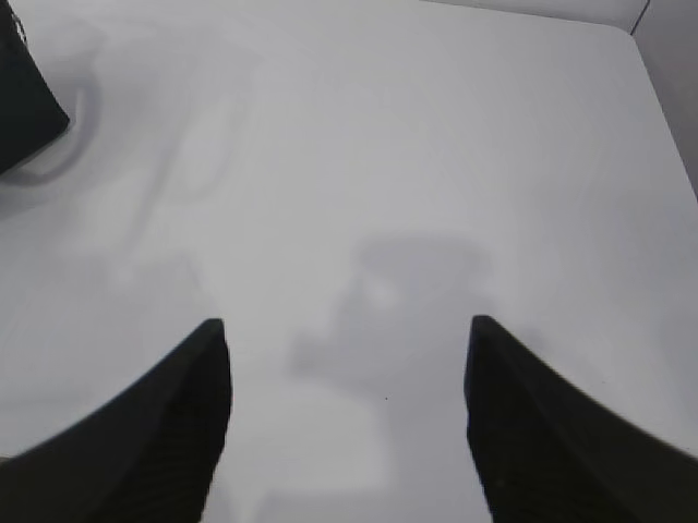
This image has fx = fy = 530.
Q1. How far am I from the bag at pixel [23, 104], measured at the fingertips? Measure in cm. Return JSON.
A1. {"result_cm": 41.7}

